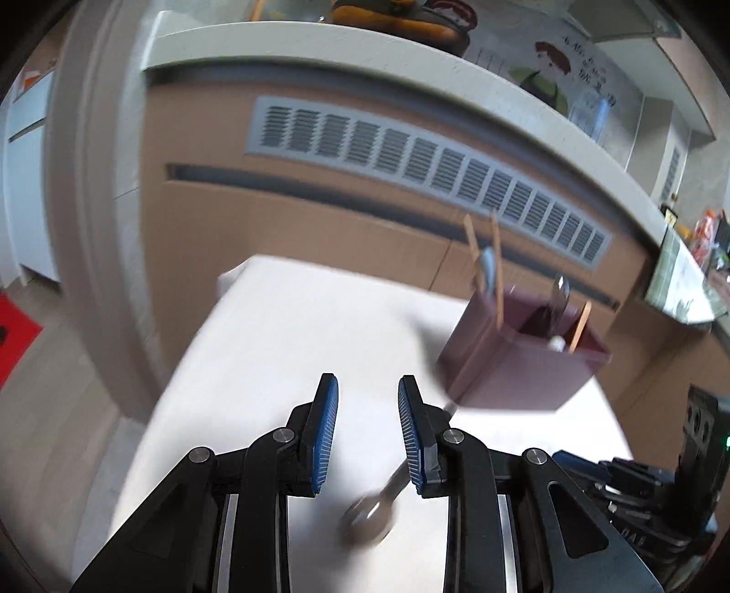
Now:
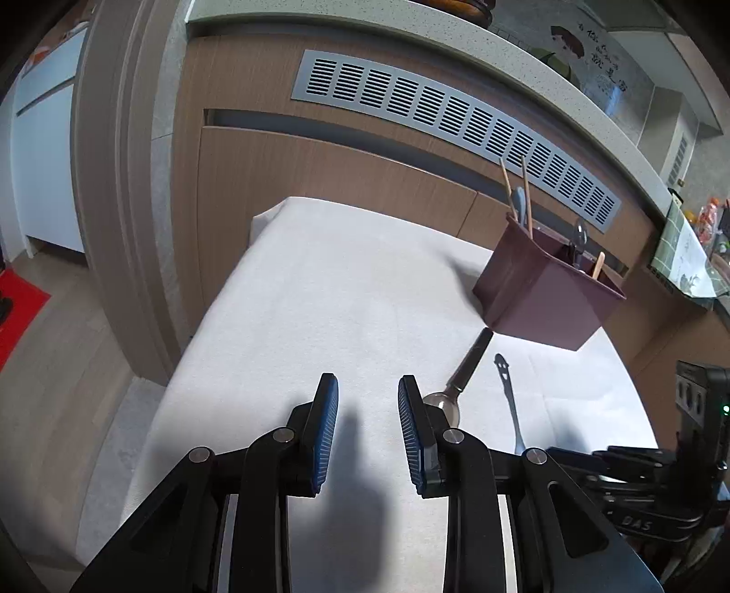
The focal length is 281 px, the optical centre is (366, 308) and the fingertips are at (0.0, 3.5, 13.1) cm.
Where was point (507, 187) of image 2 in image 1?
[473, 251]
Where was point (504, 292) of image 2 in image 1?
[472, 362]
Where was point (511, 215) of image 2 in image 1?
[477, 282]
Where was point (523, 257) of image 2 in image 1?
[489, 330]
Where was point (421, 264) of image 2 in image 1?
[381, 334]
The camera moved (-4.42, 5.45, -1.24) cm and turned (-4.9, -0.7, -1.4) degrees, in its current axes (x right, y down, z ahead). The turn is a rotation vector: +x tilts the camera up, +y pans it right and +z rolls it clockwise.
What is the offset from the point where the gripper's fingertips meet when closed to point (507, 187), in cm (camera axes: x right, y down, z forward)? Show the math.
In image 1: (473, 251)
Lens distortion: too large to triangulate
Depth ≈ 25.1 cm
Right of the camera ≈ 15.0 cm
Down from the camera ≈ -12.8 cm
Offset = (right, down, depth) − fingertips = (15.0, -12.8, 25.1) − (0.0, 3.5, 13.1) = (15.0, -16.3, 12.0) cm
Is that point where the fingertips would close? no
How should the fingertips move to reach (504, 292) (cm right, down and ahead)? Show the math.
In image 1: (472, 362)
Lens distortion: too large to triangulate
Depth ≈ 26.1 cm
Right of the camera ≈ 14.0 cm
Down from the camera ≈ -1.6 cm
Offset = (right, down, depth) − fingertips = (14.0, -1.6, 26.1) − (0.0, 3.5, 13.1) = (14.0, -5.1, 13.0) cm
Is that point where the fingertips would close? no
